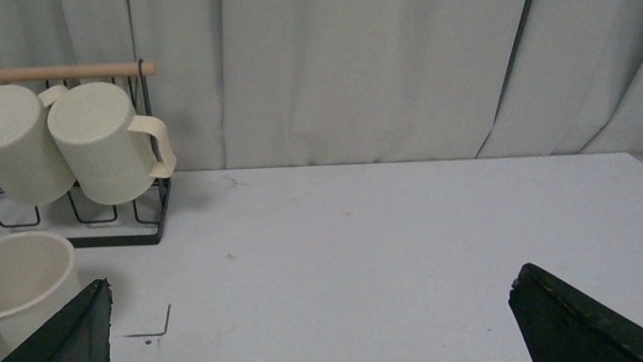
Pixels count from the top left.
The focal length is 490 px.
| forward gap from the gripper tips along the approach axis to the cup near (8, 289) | 0.23 m. |
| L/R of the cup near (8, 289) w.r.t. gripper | Left. |
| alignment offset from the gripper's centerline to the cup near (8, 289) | Left: 0.22 m and down: 0.22 m. |
